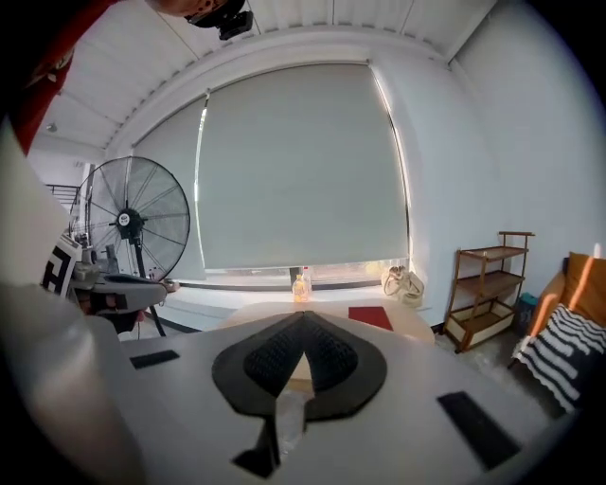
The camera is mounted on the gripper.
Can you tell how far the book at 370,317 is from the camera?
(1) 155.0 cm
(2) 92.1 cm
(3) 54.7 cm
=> 3
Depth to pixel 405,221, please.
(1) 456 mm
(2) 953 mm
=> 2
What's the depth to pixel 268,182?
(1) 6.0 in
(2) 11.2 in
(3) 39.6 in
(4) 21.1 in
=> 3
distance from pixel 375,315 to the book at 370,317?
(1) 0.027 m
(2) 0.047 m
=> 1
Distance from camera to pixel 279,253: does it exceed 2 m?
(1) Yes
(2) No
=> 2
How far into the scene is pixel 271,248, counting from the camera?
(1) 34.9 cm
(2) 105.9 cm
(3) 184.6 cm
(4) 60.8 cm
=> 2
